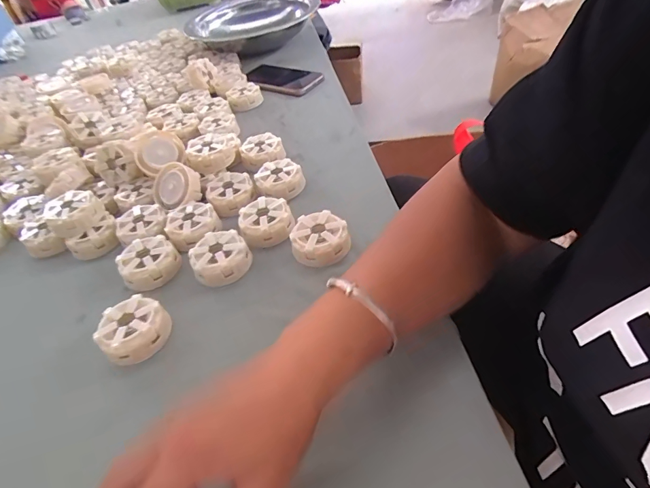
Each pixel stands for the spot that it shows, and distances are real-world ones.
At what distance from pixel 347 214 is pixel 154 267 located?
0.232 metres

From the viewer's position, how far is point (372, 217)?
0.493 meters

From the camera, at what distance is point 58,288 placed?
0.463m

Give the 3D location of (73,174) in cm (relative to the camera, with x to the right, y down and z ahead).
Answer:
(-32.2, -8.9, 50.4)

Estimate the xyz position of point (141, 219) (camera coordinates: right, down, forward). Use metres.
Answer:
(-0.217, -0.029, 0.468)

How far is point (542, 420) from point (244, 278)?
302mm

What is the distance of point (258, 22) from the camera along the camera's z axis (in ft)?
2.956

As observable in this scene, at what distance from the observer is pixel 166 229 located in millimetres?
452

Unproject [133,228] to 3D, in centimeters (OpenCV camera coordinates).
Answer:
(-22.3, -1.8, 46.0)

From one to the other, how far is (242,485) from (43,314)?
37.9 cm

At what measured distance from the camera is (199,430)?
0.218 metres

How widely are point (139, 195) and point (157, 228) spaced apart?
7.3cm

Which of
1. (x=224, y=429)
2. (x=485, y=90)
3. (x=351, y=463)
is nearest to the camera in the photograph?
(x=224, y=429)

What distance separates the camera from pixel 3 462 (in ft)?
1.243

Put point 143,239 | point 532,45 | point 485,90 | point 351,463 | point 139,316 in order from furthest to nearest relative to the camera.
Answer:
point 485,90
point 532,45
point 143,239
point 139,316
point 351,463

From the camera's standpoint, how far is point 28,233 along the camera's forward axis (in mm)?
477

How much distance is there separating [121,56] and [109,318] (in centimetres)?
66.0

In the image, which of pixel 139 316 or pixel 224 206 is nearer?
pixel 139 316

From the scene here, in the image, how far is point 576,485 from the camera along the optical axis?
1.011ft

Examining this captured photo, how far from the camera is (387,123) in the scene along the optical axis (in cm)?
182.2

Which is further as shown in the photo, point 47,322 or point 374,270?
point 47,322

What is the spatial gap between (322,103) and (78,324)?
485 mm

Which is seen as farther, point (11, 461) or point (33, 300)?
point (33, 300)
